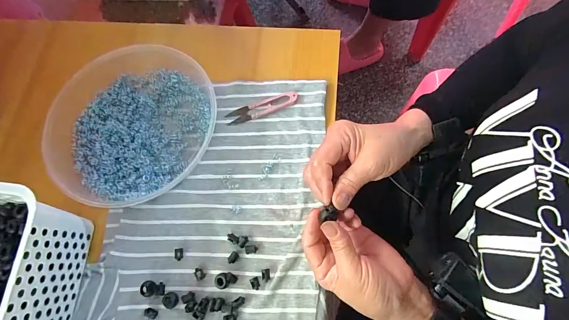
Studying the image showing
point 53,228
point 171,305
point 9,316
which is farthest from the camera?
point 171,305

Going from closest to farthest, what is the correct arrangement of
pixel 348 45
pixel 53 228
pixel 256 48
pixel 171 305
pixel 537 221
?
pixel 537 221 < pixel 53 228 < pixel 171 305 < pixel 256 48 < pixel 348 45

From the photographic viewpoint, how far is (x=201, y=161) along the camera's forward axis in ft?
1.375

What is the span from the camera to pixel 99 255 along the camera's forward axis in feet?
1.258

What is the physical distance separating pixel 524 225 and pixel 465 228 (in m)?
0.103

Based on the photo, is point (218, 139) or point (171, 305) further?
point (218, 139)

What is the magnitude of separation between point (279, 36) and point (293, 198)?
0.258 metres

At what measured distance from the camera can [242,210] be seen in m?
0.395

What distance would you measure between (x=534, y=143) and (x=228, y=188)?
1.044 ft

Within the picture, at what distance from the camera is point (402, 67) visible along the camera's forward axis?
42.14 inches

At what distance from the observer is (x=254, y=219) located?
1.282 feet

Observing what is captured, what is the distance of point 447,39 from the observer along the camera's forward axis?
110.6 cm

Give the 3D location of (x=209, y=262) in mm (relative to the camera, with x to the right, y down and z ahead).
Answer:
(-91, 125, 379)

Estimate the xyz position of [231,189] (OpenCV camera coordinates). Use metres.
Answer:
(-0.069, 0.039, 0.405)

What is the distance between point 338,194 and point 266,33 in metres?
0.304

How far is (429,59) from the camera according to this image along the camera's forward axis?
1075 millimetres

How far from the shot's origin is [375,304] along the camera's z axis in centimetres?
28.9

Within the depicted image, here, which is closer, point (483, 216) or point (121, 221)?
point (483, 216)

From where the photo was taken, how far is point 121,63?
449 mm

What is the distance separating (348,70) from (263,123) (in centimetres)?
71.6

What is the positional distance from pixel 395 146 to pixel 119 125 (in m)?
0.357

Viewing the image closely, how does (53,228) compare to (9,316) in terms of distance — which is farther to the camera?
(53,228)

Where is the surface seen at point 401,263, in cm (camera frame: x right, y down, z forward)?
(11.7, 10.4, 31.4)
